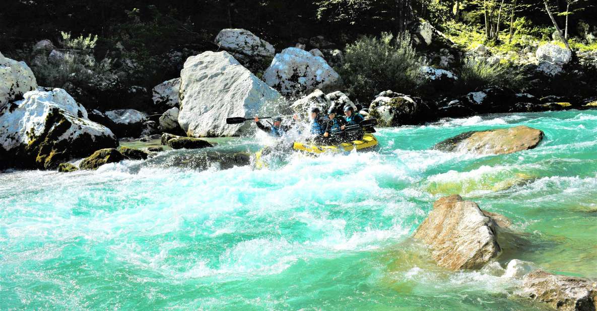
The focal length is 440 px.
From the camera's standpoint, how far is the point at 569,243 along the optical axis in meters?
4.22

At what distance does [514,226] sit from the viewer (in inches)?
187

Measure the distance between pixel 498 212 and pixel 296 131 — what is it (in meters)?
6.63

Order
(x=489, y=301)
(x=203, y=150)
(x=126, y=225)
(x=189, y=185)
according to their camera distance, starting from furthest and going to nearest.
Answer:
1. (x=203, y=150)
2. (x=189, y=185)
3. (x=126, y=225)
4. (x=489, y=301)

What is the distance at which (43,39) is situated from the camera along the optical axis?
19531mm

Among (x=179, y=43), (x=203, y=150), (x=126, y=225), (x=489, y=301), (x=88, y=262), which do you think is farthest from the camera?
(x=179, y=43)

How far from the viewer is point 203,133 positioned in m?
13.2

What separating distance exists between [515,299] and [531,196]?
296 centimetres

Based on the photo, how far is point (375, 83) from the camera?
57.1 feet

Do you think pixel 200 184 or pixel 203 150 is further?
pixel 203 150

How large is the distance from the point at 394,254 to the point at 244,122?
911 centimetres

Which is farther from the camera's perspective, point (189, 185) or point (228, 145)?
point (228, 145)

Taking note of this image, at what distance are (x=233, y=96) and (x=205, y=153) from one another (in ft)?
12.0

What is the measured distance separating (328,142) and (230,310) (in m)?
6.42

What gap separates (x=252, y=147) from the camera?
11.0 meters

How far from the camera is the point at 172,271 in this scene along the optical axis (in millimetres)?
4414

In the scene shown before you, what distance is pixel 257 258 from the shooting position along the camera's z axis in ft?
15.2

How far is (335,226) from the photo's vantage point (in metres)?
5.40

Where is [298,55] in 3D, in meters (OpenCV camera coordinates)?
(0.00, -3.84, 17.03)

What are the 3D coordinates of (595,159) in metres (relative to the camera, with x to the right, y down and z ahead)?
(4.98, 0.06, 7.40)

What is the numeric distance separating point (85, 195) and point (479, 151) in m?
7.49

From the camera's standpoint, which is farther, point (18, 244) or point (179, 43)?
point (179, 43)

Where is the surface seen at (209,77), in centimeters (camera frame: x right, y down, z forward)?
(-283, -248, 1405)
